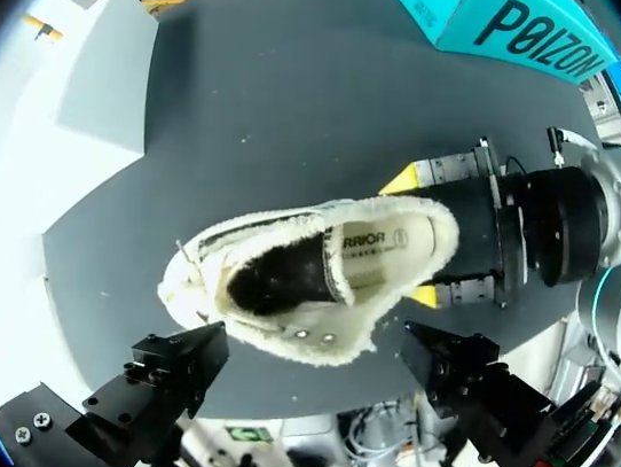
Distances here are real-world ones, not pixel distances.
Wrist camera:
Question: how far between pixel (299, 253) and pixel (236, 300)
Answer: 54 millimeters.

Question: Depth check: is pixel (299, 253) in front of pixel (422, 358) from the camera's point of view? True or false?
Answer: False.

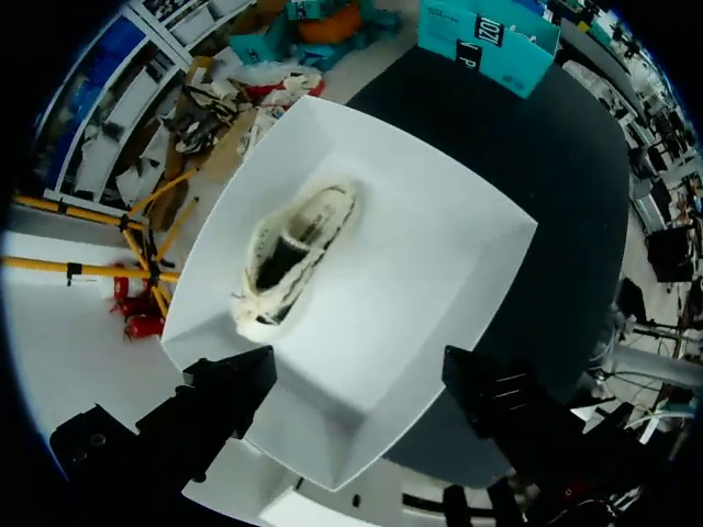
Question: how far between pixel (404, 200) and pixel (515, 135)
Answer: 278 millimeters.

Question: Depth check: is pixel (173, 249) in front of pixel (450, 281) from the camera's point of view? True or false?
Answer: False.

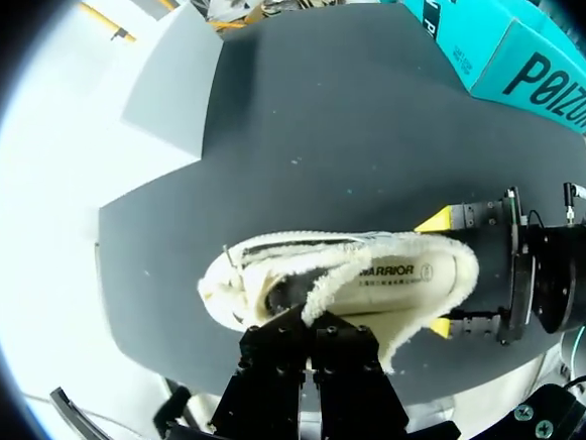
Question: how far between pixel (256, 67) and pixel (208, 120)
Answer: 113 millimeters.

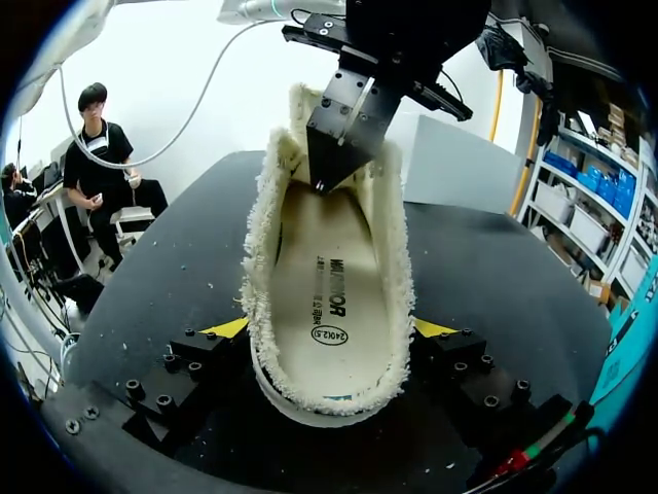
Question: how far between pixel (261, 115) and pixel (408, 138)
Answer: 1255 millimeters.

